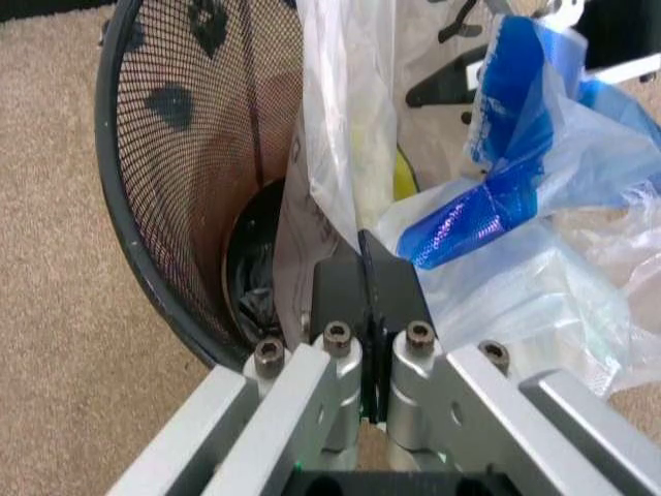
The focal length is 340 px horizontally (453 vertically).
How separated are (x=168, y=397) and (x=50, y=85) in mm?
338

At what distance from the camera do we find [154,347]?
1.189 feet

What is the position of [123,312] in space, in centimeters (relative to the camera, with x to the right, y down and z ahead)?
(-22.7, 4.9, 36.7)

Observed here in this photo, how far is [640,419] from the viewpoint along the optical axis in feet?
1.443

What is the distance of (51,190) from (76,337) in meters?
0.140

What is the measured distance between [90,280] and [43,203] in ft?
0.306

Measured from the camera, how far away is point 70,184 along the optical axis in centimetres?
39.5

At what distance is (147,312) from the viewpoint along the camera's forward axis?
0.370m

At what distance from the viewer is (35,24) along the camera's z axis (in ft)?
1.410

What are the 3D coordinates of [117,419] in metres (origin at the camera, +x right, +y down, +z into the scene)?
(-0.215, 0.127, 0.338)

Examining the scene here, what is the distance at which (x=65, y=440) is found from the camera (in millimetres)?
326

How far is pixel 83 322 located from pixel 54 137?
0.606 ft

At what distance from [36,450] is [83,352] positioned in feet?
0.240

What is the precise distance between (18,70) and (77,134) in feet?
0.321

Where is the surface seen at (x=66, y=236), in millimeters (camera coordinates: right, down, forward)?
(-298, -14, 377)

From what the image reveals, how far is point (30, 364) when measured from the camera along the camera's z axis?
1.107 feet

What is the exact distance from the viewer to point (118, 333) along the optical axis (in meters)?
0.360

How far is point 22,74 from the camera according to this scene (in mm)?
415
